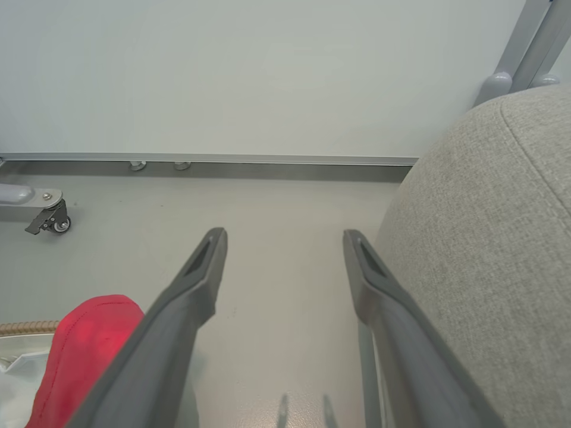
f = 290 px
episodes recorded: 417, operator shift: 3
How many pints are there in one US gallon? There are 8 pints in one US gallon.
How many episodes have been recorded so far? 417 episodes have been recorded so far.
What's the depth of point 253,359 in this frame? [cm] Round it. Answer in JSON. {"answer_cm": 39}
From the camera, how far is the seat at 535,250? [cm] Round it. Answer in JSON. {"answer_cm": 13}
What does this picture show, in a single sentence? It shows an open two-fingered gripper above a grey floor, between a red padded item on the left and a grey fabric-covered shape on the right, with a white panel behind.
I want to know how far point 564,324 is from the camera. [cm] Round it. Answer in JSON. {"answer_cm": 11}
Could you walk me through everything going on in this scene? Two dark grey gripper fingers reach out over a smooth, pale grey floor, with a large white panel standing across the background. On the right is a big rounded shape covered in light grey fabric, and at the lower left a bright red padded item sits by something white with a tan woven-looking rim. A small caster wheel on a metal leg is visible at the left.
